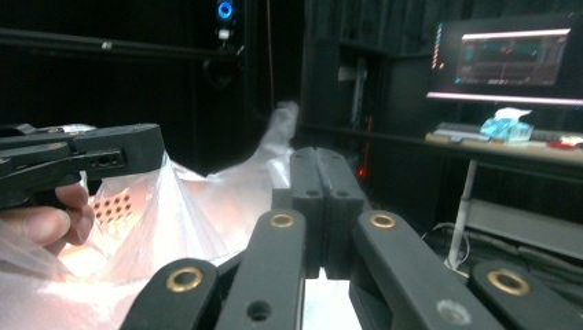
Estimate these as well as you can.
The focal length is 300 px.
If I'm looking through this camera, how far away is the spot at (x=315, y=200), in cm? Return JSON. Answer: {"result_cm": 8.1}
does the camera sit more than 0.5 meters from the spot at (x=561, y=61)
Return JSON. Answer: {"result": true}
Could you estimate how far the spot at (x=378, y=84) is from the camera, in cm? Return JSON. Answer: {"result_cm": 199.9}
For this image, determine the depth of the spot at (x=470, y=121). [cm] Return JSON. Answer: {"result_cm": 171.5}
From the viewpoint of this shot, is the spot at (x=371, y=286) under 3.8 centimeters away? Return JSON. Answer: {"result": false}
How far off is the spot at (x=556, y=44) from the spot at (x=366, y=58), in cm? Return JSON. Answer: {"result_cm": 98.1}
